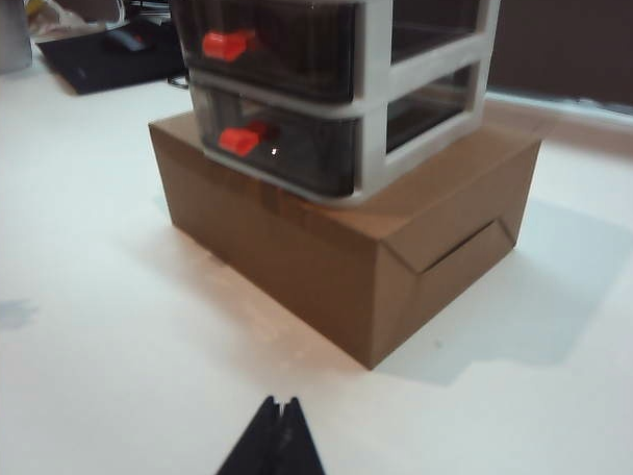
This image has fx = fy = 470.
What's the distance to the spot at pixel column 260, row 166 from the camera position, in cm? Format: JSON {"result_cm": 27.6}
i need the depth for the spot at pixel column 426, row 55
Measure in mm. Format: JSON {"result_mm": 263}
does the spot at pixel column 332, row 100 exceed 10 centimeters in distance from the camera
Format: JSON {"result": true}
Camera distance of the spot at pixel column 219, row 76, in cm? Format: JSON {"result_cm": 26.6}
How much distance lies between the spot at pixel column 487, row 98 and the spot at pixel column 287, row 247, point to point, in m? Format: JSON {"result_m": 0.503}
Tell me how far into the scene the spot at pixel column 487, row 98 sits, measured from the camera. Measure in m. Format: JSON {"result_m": 0.669}
